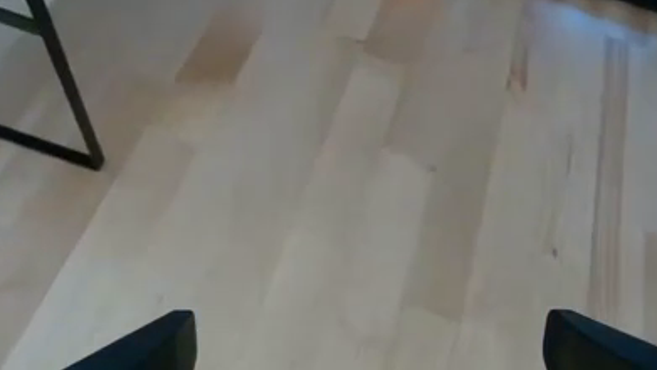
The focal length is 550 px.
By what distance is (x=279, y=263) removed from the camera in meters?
0.40

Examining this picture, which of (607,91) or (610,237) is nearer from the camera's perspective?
(610,237)

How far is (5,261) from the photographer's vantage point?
0.37m

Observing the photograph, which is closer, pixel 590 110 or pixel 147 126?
pixel 147 126

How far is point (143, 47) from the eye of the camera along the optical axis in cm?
48.8

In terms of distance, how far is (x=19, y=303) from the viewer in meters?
0.35

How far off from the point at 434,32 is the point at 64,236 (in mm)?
387

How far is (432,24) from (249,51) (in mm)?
187

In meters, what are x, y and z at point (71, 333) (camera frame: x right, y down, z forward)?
(-0.171, 0.099, 0.348)

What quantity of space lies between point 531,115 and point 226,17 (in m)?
0.30

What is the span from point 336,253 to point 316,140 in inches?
4.10

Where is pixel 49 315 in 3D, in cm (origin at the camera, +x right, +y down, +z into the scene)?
(-18.8, 8.7, 35.2)

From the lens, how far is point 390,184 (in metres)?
0.45

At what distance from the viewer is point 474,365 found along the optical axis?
37.9cm

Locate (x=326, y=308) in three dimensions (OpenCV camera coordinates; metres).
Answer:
(-0.001, 0.089, 0.385)

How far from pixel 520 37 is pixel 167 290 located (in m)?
0.43

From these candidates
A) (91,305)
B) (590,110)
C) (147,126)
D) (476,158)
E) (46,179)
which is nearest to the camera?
(91,305)

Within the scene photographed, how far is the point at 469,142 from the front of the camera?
488 mm

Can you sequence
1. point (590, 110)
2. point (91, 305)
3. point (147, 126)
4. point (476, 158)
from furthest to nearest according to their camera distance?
point (590, 110) → point (476, 158) → point (147, 126) → point (91, 305)

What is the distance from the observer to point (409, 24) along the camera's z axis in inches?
21.86

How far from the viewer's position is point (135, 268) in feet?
1.24

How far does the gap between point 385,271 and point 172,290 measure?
0.16 m

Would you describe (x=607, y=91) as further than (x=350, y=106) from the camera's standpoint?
Yes
